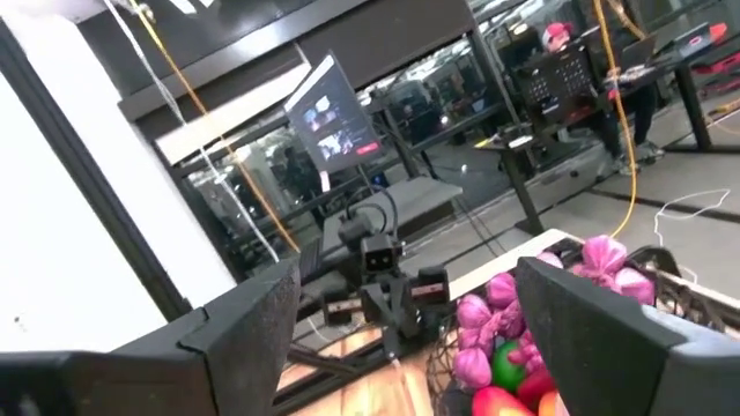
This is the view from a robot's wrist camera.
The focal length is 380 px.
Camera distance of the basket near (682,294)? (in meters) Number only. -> 0.40
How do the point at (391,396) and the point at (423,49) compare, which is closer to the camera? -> point at (391,396)
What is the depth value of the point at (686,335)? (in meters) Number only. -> 0.06
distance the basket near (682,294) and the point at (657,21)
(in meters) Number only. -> 4.49
